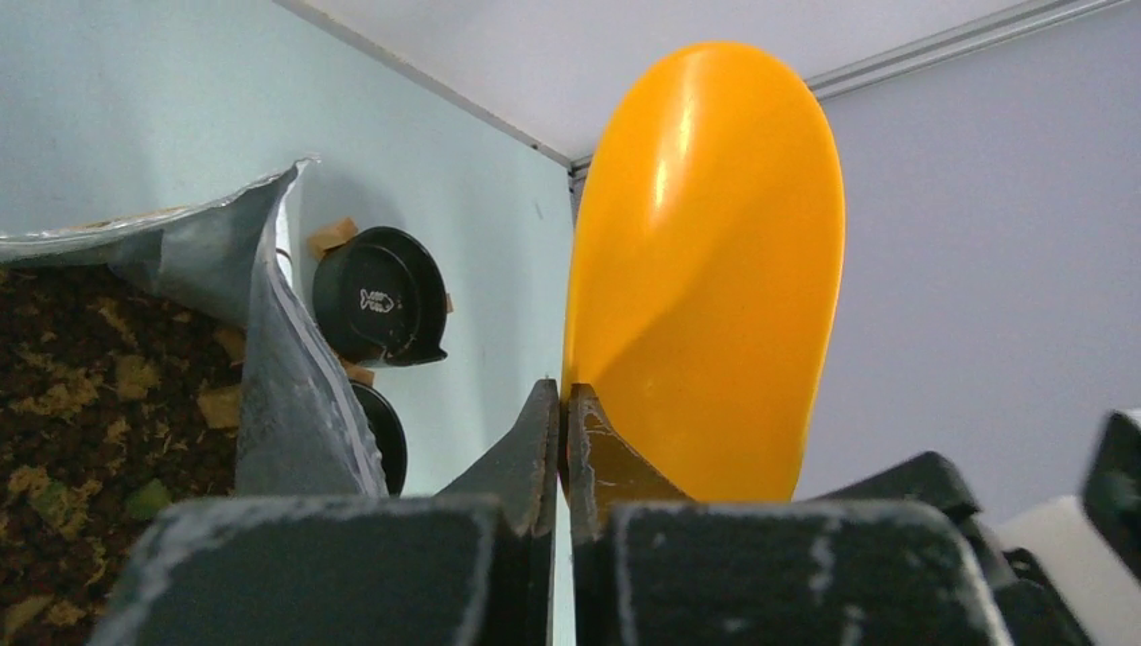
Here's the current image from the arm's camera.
How wide must the gripper open to fit around the black bowl at pixel (378, 281)? Reply in plain English. -> For the black bowl at pixel (378, 281), the width is 0.128 meters.
Which is the far one, the bag at pixel (195, 255) or the yellow scoop at pixel (707, 263)? Reply in plain English. -> Comparing the yellow scoop at pixel (707, 263) and the bag at pixel (195, 255), the more distant object is the bag.
